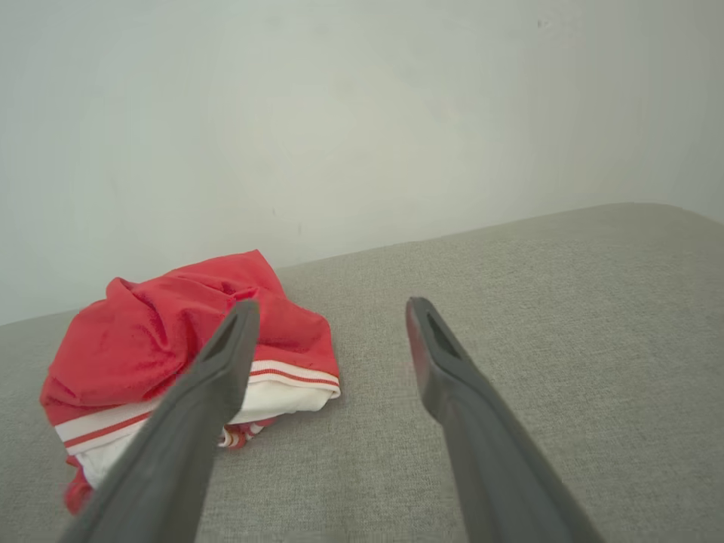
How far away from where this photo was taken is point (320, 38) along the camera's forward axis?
0.505m

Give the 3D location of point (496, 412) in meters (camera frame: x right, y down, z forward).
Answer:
(0.027, 0.028, 0.071)

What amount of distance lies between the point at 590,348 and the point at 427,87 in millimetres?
423

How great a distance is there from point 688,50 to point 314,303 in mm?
590

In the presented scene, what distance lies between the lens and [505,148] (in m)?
0.555

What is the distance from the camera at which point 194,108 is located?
538mm

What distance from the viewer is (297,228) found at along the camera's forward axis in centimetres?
60.8

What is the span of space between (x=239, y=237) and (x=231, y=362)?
1.854 ft

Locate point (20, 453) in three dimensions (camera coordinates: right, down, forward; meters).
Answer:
(-0.249, 0.132, 0.239)

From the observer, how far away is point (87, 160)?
565 mm

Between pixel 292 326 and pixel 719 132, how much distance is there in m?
0.671

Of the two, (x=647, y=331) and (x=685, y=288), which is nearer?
(x=647, y=331)

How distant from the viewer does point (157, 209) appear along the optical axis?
23.43 inches

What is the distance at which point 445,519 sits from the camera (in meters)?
0.162

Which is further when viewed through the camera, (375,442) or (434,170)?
(434,170)

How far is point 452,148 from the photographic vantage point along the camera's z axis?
1.826 feet

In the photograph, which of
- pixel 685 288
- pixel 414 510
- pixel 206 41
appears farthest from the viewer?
pixel 206 41

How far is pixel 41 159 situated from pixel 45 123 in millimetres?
60

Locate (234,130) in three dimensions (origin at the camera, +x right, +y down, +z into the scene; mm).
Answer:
(-188, -208, 549)

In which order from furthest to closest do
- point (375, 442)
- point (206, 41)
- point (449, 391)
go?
point (206, 41) > point (375, 442) > point (449, 391)

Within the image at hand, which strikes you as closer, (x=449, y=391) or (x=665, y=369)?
(x=449, y=391)

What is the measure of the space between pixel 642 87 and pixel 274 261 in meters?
0.589

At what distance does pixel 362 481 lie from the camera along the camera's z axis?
0.600 ft
